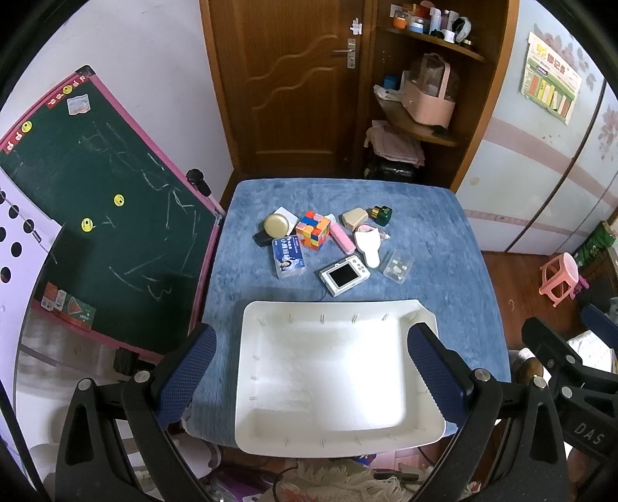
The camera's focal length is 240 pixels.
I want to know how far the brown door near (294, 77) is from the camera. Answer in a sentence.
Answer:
The brown door near (294, 77) sits 103.7 cm from the camera.
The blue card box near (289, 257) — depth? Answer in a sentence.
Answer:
The distance between the camera and the blue card box near (289, 257) comes out to 46.7 cm.
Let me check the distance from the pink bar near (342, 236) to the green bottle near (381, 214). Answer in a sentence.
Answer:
As the crow flies, the pink bar near (342, 236) to the green bottle near (381, 214) is 11.3 cm.
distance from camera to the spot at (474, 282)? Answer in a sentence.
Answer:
Measured from the camera, the spot at (474, 282) is 45.9 cm away.
